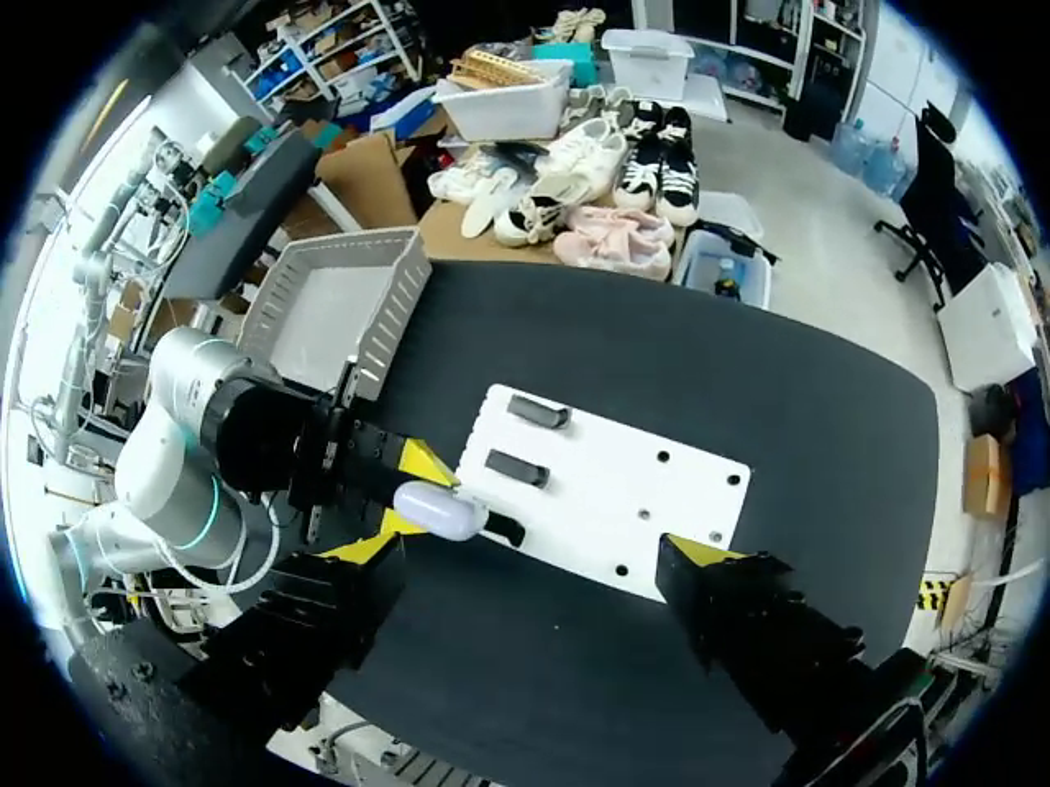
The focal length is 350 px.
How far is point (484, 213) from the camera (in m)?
0.766
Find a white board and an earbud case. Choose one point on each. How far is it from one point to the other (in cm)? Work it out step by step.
White board: at (639, 491), depth ~ 32.6 cm
Earbud case: at (437, 512), depth ~ 17.0 cm
Gap across the image ~ 15.7 cm
Depth gap = 32.6 - 17.0 = 15.6 cm
Total distance = sqrt(gap across the image**2 + depth gap**2) = sqrt(15.7**2 + 15.6**2) = 22.1 cm
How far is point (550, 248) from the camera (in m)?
0.726
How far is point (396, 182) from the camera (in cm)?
112.3
